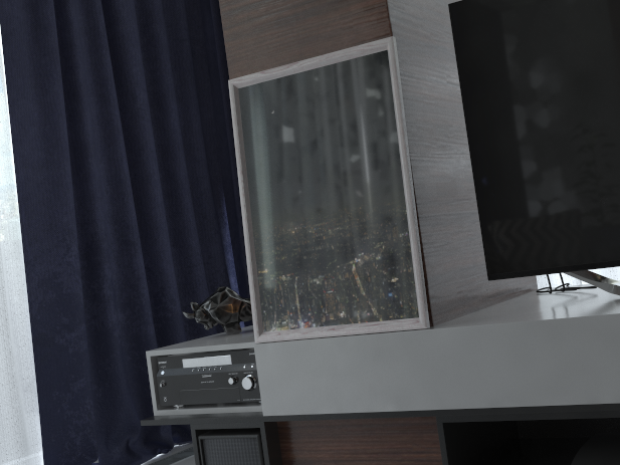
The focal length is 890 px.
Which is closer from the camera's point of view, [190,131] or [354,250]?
[354,250]

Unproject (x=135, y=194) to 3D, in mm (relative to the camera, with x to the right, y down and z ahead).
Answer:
(-727, -161, 3763)

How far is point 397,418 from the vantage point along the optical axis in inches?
85.7

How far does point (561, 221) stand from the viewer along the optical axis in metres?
2.08

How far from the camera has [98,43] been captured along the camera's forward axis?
3613 millimetres

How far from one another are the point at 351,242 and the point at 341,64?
17.4 inches

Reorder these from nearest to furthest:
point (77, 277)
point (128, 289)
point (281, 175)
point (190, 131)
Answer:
point (281, 175) → point (77, 277) → point (128, 289) → point (190, 131)

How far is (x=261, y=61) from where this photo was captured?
2.34 meters

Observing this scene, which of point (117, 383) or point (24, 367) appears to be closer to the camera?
point (24, 367)

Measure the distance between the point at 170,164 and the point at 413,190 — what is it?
2.03 m

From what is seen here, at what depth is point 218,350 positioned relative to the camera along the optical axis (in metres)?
2.47

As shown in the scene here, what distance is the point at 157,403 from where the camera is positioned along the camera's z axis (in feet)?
8.54

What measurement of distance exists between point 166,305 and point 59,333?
55 cm

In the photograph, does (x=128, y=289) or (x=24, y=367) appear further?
(x=128, y=289)

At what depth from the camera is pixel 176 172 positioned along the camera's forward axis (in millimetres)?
3919

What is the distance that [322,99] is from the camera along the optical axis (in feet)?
7.32

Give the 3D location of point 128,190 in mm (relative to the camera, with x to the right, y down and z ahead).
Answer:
(-727, -171, 3621)

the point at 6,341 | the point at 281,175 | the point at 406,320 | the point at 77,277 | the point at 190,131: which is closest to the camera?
the point at 406,320

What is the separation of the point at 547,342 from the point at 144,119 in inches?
91.5

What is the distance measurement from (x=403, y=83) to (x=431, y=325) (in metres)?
0.59

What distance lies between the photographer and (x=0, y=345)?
3.13 metres

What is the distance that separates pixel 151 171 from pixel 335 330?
179 centimetres

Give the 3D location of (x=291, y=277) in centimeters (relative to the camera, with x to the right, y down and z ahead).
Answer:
(-5, 12, 228)
